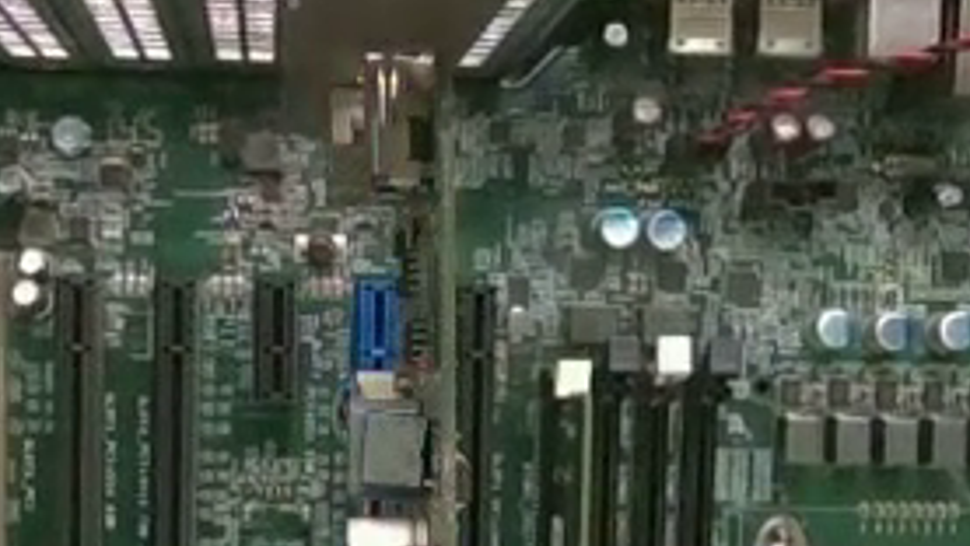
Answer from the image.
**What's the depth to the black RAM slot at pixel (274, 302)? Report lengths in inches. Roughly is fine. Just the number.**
11

